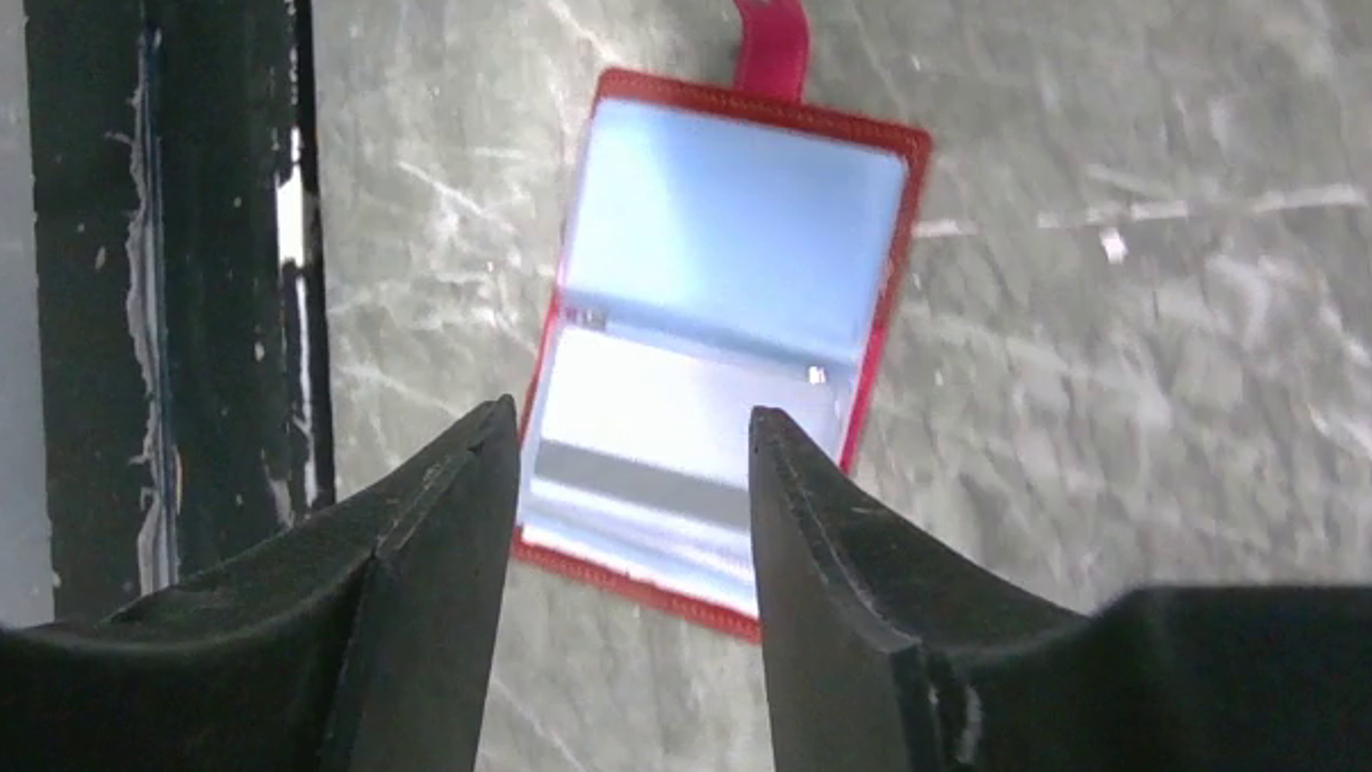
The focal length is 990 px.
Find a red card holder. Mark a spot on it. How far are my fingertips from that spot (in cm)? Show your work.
Where the fingertips would meet: pixel (627, 429), depth: about 14.9 cm
Red card holder: pixel (745, 190), depth: about 29.3 cm
Forward = object depth - fingertip depth = 29.3 - 14.9 = 14.4 cm
Right of the fingertips: about 2.9 cm
Down from the fingertips: about -5.3 cm
Distance = sqrt(forward^2 + right^2 + down^2) = sqrt(14.4^2 + 2.9^2 + (-5.3)^2) = 15.6 cm
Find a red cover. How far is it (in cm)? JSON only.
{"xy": [772, 64], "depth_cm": 29.8}
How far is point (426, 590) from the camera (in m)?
0.095
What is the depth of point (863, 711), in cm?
6.2
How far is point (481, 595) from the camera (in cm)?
12.0
